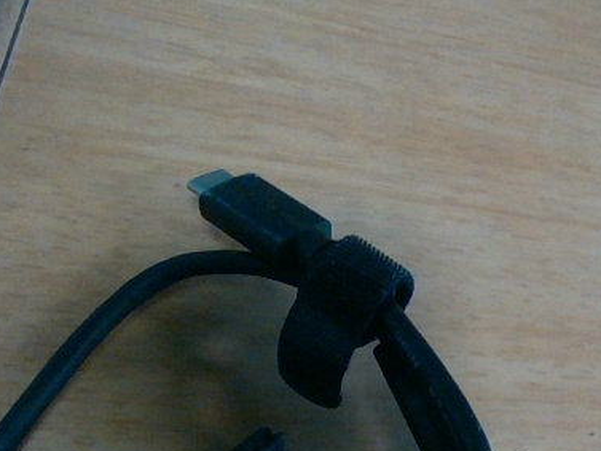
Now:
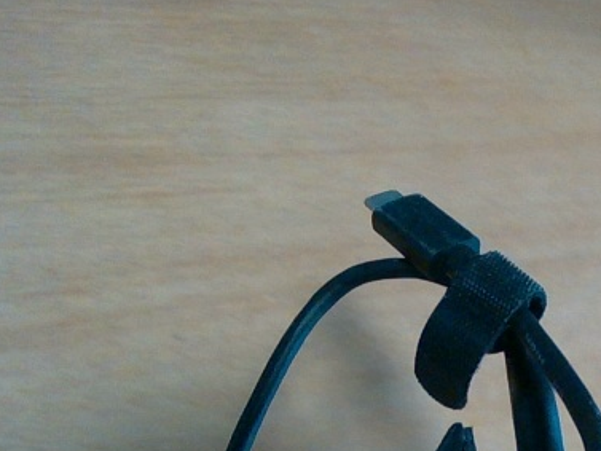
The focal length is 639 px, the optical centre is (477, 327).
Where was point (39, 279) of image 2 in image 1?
hidden
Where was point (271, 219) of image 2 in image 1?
out of view
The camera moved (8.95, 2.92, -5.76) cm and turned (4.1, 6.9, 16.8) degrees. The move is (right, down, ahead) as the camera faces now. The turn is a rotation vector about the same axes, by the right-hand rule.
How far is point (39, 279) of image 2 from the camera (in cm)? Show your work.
Same point in image 1: hidden, so can't triangulate
Depth by eye: about 18.5 cm
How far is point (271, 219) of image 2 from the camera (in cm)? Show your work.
Same point in image 1: out of view, so can't triangulate
Depth by eye: about 22.0 cm
